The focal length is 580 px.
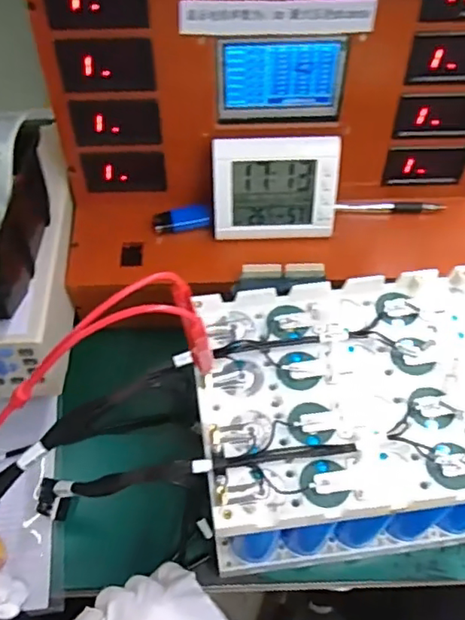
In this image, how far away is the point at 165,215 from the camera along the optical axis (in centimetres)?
57.6

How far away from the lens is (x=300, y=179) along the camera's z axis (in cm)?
53.9

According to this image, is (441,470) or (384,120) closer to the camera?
(441,470)

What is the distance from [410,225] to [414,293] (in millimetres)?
162

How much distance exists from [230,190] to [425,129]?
18.9cm

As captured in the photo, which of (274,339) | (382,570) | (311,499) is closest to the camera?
(311,499)

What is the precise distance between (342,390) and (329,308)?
0.233 feet

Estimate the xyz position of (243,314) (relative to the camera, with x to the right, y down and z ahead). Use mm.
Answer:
(8, 5, 449)

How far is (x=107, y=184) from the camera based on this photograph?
58.9 centimetres

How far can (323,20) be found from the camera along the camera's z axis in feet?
1.588

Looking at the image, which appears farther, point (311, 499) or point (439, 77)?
point (439, 77)

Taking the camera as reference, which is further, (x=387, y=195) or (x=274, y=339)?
(x=387, y=195)

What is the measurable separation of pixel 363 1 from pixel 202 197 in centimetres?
21.8

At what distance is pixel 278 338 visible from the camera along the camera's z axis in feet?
1.419

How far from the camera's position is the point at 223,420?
15.64 inches

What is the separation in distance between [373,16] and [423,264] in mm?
236

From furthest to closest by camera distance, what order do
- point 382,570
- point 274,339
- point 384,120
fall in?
1. point 384,120
2. point 382,570
3. point 274,339

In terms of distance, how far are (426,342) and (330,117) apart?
24.1 cm

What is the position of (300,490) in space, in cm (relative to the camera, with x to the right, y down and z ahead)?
(4.4, 11.8, 36.6)

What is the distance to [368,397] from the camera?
406mm

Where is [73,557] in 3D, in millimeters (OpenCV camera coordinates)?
(-138, 215, 481)

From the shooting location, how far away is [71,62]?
1.664 feet

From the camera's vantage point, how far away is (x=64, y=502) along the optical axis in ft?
1.608
